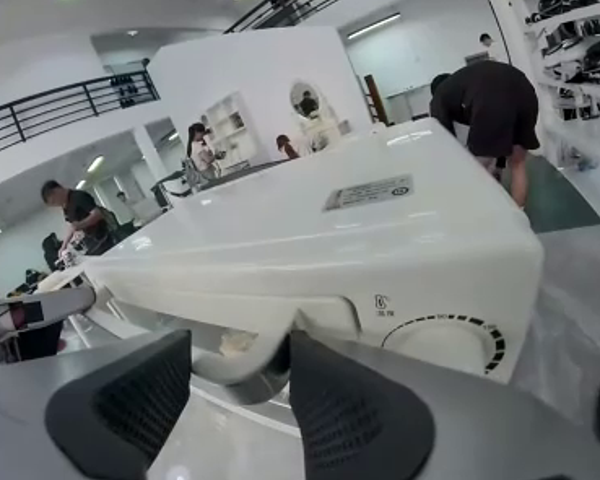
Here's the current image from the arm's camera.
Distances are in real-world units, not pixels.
Please give distance of the spot at (404, 187) from the spot at (345, 77).
Answer: Around 3.63 m.
Give the depth of the spot at (404, 187) relative to the camera.
Answer: Around 0.13 m.
How much more distant than the spot at (415, 38) is the spot at (247, 0)?
Answer: Around 1.91 m.
